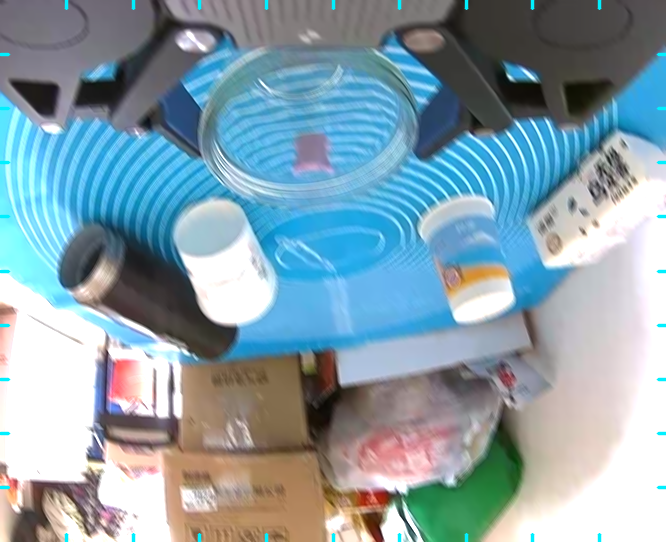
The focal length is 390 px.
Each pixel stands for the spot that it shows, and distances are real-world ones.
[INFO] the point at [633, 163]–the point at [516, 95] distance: 208 millimeters
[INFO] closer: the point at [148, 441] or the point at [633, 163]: the point at [633, 163]
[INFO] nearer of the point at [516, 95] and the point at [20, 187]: the point at [516, 95]
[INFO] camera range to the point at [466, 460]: 654 millimeters
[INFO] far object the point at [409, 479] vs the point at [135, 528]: the point at [135, 528]
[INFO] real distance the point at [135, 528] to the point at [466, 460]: 2094 millimeters
